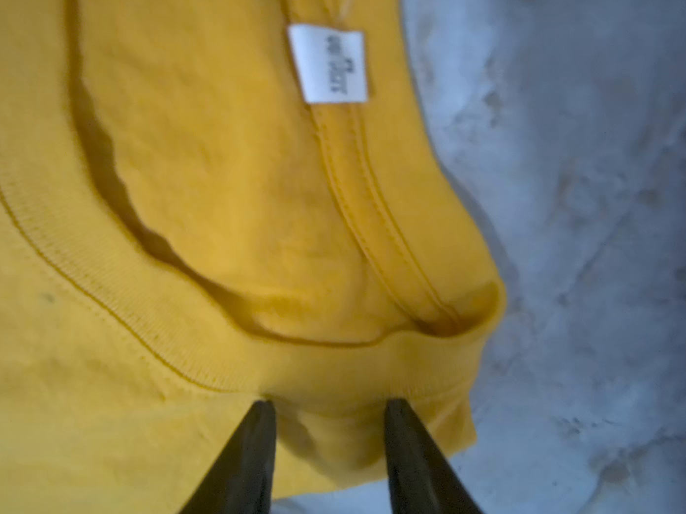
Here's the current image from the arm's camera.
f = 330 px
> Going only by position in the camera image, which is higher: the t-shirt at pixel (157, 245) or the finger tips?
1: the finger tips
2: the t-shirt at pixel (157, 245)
2
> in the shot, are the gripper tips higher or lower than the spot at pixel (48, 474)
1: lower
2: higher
2
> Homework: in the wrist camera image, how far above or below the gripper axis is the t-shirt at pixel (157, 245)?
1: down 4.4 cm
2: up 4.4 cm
2
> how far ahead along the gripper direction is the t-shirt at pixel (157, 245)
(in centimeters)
1.5 cm
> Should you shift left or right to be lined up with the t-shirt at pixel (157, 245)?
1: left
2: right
1
